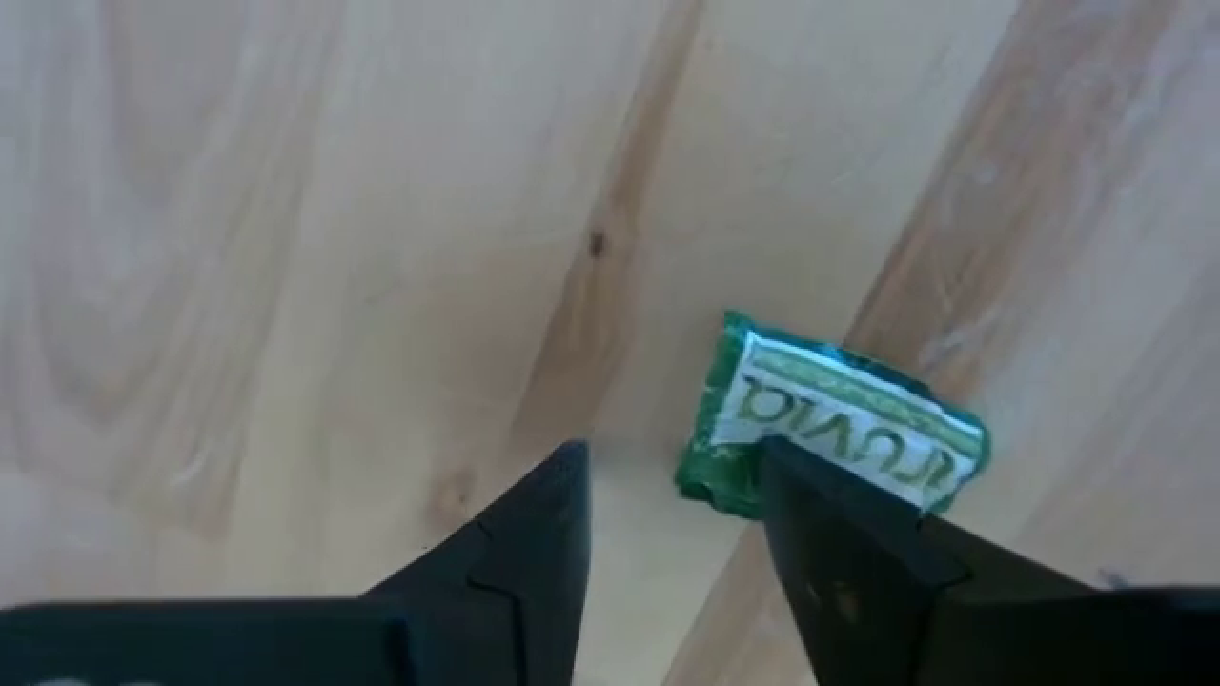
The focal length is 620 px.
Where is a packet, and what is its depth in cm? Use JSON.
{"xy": [832, 437], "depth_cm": 10.1}
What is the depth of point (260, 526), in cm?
12.2
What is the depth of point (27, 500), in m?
0.12
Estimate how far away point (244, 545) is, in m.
0.12
